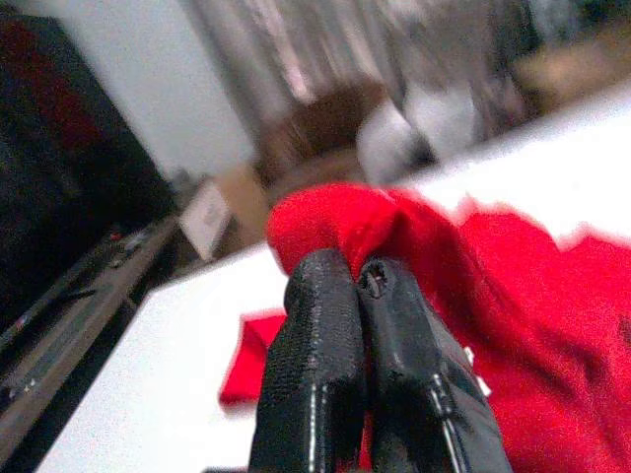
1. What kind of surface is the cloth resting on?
It is resting on a plain white, flat surface like a tabletop.
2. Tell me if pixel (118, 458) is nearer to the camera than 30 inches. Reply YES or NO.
YES
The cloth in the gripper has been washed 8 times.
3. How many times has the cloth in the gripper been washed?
8 times
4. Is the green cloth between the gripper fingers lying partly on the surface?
Yes, but the cloth is red, not green.
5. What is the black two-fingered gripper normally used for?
Grasping and holding things
